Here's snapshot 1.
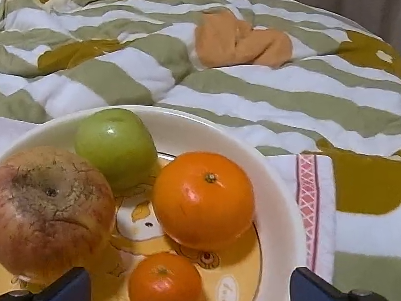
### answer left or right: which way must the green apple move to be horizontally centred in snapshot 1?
right

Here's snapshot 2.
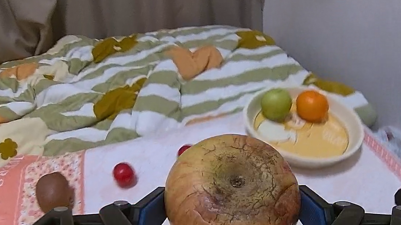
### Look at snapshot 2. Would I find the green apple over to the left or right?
right

